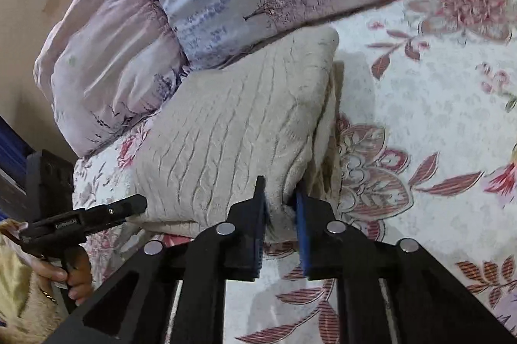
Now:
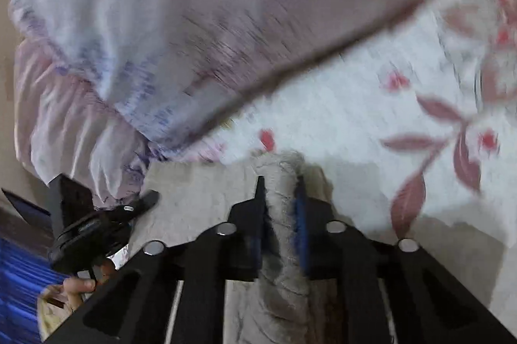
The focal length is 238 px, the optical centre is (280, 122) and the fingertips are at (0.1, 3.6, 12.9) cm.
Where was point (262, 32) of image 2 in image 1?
out of view
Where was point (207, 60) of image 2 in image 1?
[270, 0]
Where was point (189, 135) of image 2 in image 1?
[228, 57]
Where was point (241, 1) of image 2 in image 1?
out of view
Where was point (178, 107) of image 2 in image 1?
[233, 27]
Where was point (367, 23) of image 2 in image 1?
[364, 1]
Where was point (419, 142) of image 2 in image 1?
[387, 45]
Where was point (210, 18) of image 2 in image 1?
out of view
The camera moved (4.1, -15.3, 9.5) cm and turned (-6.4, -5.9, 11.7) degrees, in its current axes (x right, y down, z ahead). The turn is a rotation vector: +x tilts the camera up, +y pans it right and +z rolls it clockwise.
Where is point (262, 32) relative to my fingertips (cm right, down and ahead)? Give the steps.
Same point in image 1: out of view, so can't triangulate
Estimated depth ≈ 17.2 cm
Right of the camera ≈ -1.3 cm
Down from the camera ≈ -6.9 cm
From the fingertips = (right, down, depth) - fingertips = (-1.3, -6.9, 17.2) - (0.1, 3.6, 12.9) = (-1.4, -10.5, 4.3) cm
If I closed now, would that point be between the fingertips? no
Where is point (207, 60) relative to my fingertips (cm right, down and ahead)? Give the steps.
Same point in image 1: (270, 0)
Lens distortion: too large to triangulate
Estimated depth ≈ 19.4 cm
Right of the camera ≈ -6.3 cm
Down from the camera ≈ -5.4 cm
From the fingertips = (right, down, depth) - fingertips = (-6.3, -5.4, 19.4) - (0.1, 3.6, 12.9) = (-6.4, -9.0, 6.5) cm
If I closed now, would that point be between the fingertips? no
